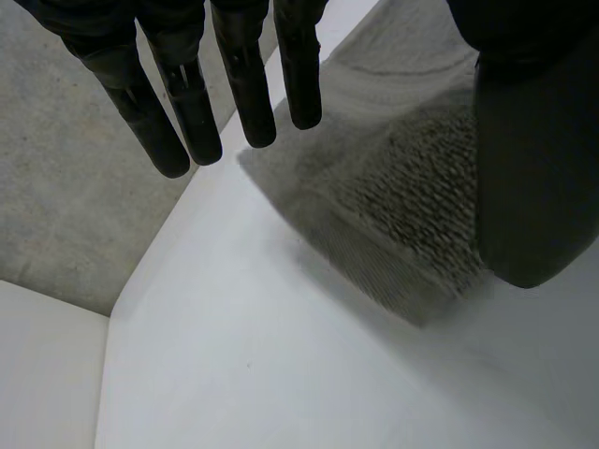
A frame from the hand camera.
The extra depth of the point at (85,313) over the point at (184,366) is 28.9 centimeters.
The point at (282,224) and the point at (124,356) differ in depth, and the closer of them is the point at (282,224).
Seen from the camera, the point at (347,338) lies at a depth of 16.6 centimeters.
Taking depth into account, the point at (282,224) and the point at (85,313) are 46.5 centimeters apart.
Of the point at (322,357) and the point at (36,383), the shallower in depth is the point at (322,357).
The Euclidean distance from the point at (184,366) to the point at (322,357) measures 15.5 centimeters.
